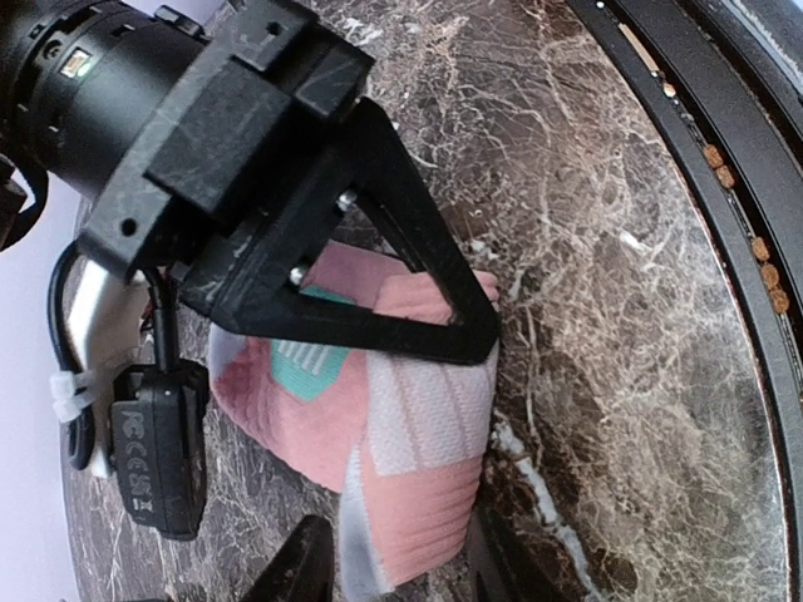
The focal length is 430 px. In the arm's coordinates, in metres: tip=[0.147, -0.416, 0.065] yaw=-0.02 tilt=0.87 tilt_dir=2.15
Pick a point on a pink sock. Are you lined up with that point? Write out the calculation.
Pink sock: at (385, 429)
Where the gripper would land if it went straight down: (459, 506)
Gap right in the image ≈ -0.016 m
Gap up in the image ≈ 0.025 m
Image right, in the arm's axes = (cos(yaw), sin(yaw)) = (cos(-0.02), sin(-0.02)) = (1.000, -0.020)
Image up, in the arm's axes = (-sin(yaw), cos(yaw)) = (0.020, 1.000)
Move = gap right × image right + gap up × image up = -0.016 × (1.000, -0.020) + 0.025 × (0.020, 1.000) = (-0.015, 0.025) m
Target = tip + move = (0.147, -0.416) + (-0.015, 0.025) = (0.132, -0.391) m
Distance to move = √((-0.015)² + 0.025²) = 0.029 m
Lined up (within 0.02 m)? 0.029 ≥ 0.02, so no
